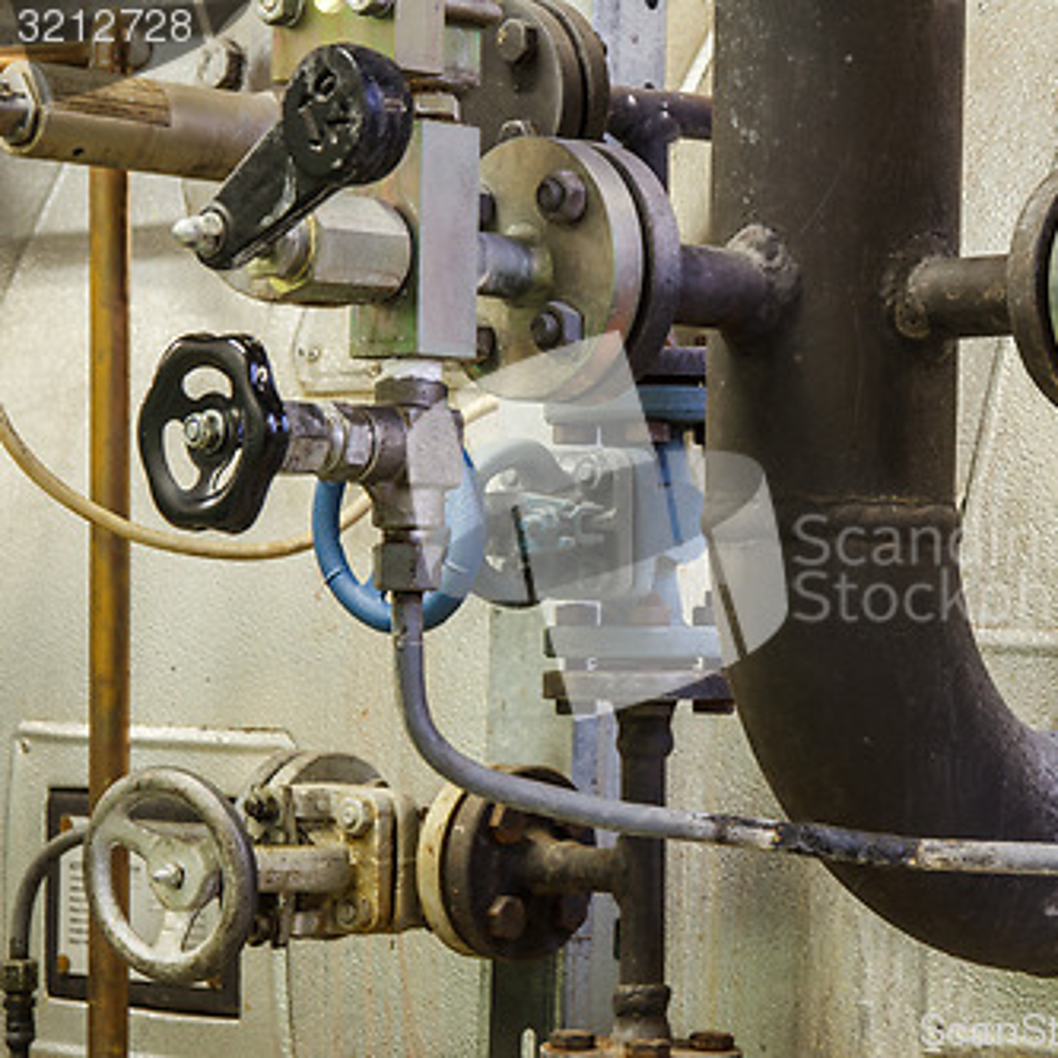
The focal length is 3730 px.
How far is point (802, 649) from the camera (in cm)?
173.6
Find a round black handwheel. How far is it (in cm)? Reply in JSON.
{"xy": [214, 433], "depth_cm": 156.1}
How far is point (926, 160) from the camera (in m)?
1.76
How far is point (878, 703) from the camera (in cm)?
172.9
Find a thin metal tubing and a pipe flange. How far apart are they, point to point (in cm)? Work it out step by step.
Thin metal tubing: at (729, 827), depth ≈ 165.7 cm
Pipe flange: at (570, 271), depth ≈ 165.9 cm
Difference in the image plane ≈ 25.7 cm
Depth difference = 165.9 - 165.7 = 0.2 cm
Total distance = √(difference in the image plane² + depth difference²) = √(25.7² + 0.2²) = 25.7 cm
